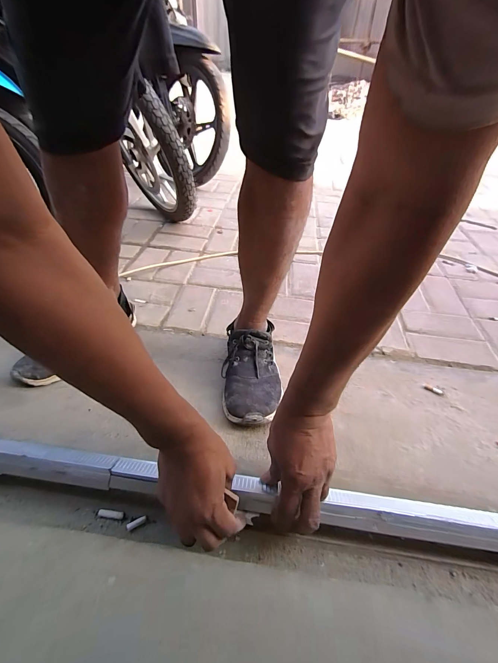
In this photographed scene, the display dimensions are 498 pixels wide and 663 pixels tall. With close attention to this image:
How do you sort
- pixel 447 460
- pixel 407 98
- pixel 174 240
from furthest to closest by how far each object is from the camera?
1. pixel 174 240
2. pixel 447 460
3. pixel 407 98

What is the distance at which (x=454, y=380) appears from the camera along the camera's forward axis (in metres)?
0.68

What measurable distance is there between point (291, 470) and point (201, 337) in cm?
46.7

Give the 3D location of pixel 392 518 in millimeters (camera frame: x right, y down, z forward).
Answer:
(181, 236, 376)

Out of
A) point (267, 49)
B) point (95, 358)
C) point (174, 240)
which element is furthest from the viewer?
point (174, 240)

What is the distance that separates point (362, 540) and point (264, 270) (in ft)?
1.41

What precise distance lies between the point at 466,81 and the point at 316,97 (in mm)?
276

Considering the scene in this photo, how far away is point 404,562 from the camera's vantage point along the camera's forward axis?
0.38m

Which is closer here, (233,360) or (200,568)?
(200,568)

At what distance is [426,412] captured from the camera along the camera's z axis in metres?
0.60

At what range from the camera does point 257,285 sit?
0.56 metres

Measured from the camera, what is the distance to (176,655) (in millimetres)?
267

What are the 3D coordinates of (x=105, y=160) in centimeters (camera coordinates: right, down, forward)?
(-23.6, -28.1, 48.6)

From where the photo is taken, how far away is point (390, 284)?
0.800 feet

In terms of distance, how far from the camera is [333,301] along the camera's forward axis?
0.29 meters

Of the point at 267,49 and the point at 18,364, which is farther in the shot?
the point at 18,364

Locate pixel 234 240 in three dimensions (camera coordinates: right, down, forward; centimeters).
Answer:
(-5.8, -34.9, 114.3)

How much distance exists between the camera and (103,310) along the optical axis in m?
0.27

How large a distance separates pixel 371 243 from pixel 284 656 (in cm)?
37.2

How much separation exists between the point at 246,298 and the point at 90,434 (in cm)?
36.0

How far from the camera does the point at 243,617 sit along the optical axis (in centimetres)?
29.0

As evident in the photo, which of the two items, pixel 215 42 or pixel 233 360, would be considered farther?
pixel 215 42
